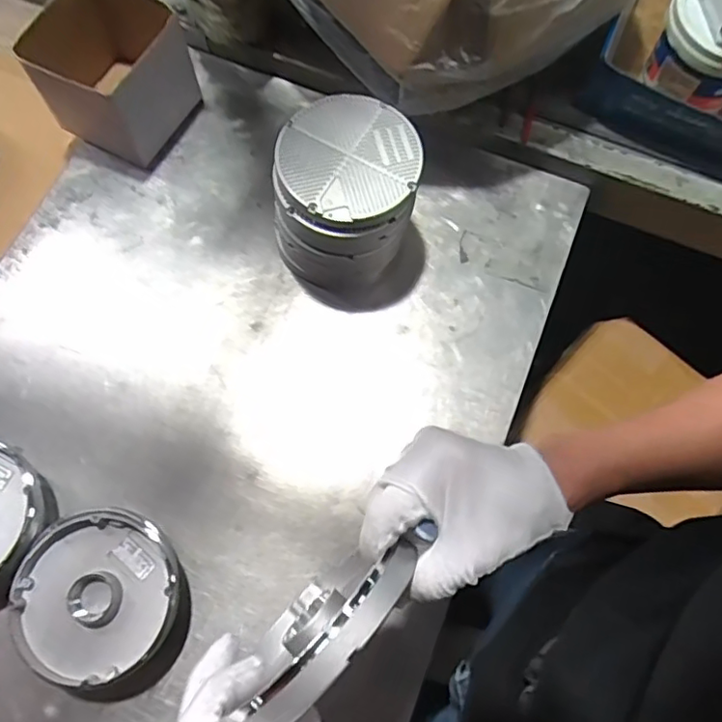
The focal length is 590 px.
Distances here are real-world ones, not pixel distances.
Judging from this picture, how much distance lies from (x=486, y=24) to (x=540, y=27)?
0.252ft

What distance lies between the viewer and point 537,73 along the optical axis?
724mm

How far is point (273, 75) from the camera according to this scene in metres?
0.81

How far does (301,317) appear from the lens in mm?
687

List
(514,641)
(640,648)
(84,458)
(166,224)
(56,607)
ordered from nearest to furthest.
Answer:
1. (640,648)
2. (514,641)
3. (56,607)
4. (84,458)
5. (166,224)

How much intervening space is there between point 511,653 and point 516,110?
68.4 cm

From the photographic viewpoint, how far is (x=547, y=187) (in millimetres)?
761

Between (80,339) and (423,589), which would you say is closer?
(423,589)

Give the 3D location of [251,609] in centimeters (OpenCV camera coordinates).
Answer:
(-10.6, 24.1, 57.6)

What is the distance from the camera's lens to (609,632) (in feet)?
1.03

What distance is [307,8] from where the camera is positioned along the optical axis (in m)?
0.66

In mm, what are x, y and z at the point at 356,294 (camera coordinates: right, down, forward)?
(-5, -78, 701)

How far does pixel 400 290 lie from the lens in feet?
2.34

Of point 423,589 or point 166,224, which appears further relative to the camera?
point 166,224

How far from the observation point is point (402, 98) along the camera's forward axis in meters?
0.68

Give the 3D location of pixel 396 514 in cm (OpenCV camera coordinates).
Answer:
(1.8, 8.0, 30.8)

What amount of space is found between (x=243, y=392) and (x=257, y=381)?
19mm

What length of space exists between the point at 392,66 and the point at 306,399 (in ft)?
1.20

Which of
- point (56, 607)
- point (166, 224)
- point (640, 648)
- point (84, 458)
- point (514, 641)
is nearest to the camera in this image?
point (640, 648)

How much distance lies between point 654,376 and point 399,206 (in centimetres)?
59.0

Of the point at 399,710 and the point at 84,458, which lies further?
the point at 84,458

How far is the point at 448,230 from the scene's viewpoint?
73.2 cm

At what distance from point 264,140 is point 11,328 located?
38.6cm
